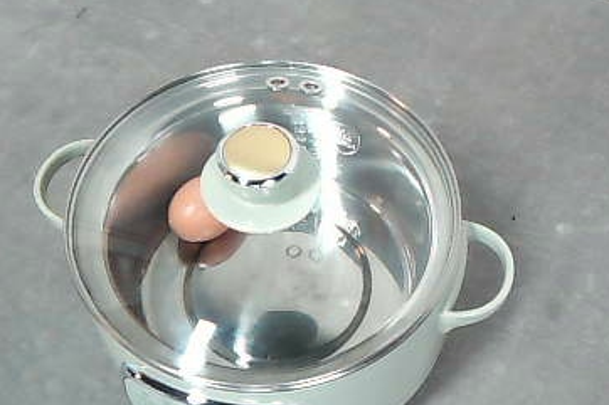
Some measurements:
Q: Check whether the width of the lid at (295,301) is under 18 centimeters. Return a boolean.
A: false
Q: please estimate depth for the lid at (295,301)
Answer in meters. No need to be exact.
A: 0.56 meters
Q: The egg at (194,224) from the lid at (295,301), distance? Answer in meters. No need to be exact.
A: 0.09 meters
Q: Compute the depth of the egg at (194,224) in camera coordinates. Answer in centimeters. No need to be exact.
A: 52 centimeters
